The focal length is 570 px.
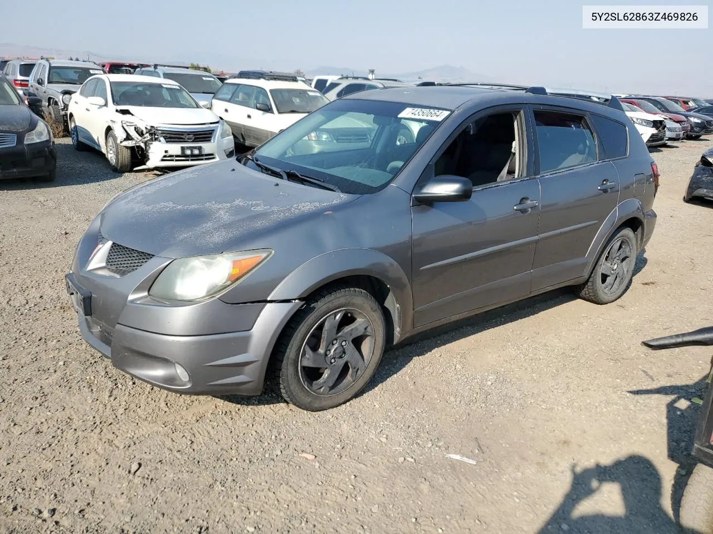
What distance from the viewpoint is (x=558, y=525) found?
8.38ft

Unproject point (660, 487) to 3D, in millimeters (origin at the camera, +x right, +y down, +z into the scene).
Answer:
(1512, 1097, 2842)

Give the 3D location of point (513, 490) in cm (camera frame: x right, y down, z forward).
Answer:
(76, 108, 275)

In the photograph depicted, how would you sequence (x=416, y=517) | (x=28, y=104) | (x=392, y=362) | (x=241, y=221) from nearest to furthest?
(x=416, y=517), (x=241, y=221), (x=392, y=362), (x=28, y=104)

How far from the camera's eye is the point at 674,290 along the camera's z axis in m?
5.63

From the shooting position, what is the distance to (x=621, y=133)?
16.2 feet

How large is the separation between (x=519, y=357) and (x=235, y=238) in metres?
2.25

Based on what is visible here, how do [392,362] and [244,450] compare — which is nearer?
[244,450]

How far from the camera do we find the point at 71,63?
49.2 feet

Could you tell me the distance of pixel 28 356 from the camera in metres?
3.56

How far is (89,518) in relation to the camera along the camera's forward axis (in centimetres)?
240

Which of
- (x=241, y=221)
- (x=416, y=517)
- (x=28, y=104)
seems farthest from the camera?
(x=28, y=104)

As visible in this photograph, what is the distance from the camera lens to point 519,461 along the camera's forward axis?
296 cm

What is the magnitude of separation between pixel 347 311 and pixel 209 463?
104 centimetres

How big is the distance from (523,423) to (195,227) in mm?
2130

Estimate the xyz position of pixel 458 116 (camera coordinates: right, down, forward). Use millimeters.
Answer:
(652, -966, 3666)

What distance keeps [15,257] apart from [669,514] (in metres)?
5.51

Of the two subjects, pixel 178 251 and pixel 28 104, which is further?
pixel 28 104

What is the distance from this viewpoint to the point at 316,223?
3020 mm

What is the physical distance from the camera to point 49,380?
3.32 meters

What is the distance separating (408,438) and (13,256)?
4308 millimetres

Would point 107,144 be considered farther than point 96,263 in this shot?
Yes

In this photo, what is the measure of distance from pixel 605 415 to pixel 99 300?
2935 mm
